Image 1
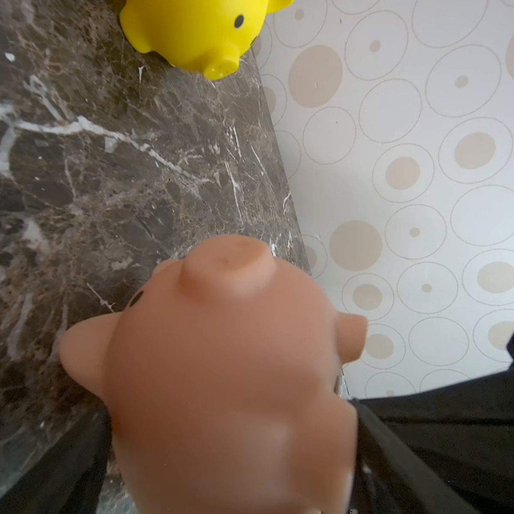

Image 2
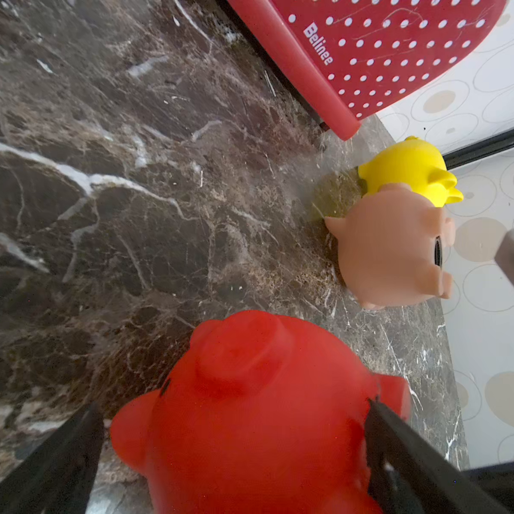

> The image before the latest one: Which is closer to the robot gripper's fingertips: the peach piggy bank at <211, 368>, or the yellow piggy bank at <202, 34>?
The peach piggy bank.
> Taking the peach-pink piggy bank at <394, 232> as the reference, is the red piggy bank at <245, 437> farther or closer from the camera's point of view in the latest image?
Closer.
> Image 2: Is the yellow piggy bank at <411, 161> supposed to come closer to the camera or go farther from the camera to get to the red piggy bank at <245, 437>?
Closer.
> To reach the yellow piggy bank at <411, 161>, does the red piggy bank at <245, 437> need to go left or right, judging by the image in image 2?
Right.
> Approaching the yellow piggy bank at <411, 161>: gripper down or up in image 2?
Up.
